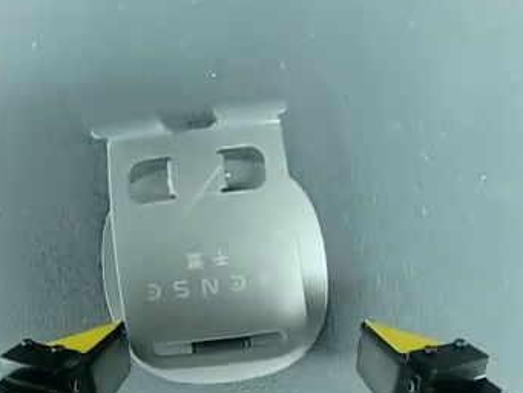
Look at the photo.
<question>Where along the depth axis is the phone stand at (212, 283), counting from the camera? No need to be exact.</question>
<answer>0.10 metres.</answer>
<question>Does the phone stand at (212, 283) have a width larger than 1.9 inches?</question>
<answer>Yes.</answer>
